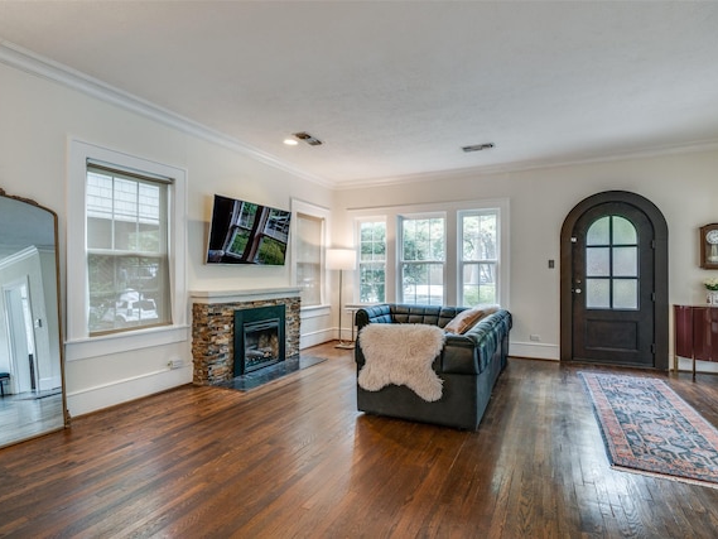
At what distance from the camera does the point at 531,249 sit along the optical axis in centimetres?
538

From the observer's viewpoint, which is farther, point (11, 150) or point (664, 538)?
point (11, 150)

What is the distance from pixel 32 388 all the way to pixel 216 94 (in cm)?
268

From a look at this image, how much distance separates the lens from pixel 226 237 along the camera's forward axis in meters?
4.46

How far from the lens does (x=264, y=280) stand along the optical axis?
205 inches

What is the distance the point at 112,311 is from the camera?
3600 mm

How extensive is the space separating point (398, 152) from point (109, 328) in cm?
368

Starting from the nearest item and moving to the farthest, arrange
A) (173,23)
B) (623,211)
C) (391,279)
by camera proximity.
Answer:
(173,23), (623,211), (391,279)

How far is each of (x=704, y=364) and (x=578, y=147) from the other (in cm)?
297

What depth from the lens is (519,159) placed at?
5229mm

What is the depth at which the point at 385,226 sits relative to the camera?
6.46 meters

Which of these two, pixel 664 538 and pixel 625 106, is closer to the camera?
pixel 664 538

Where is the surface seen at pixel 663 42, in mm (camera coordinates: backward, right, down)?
(-2530, 2003, -1495)

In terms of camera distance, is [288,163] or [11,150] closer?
[11,150]

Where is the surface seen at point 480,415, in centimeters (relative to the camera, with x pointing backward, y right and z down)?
(-300, 94, 113)

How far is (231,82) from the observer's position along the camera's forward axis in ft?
10.6

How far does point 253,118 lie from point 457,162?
9.28 feet

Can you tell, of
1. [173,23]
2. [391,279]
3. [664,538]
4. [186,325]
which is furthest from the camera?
[391,279]

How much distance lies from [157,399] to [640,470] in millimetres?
3810

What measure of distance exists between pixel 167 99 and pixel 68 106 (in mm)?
735

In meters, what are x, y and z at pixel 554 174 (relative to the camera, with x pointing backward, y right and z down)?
(-5.27, 2.67, -1.29)

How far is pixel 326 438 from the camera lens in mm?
2828

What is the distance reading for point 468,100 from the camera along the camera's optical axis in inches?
136
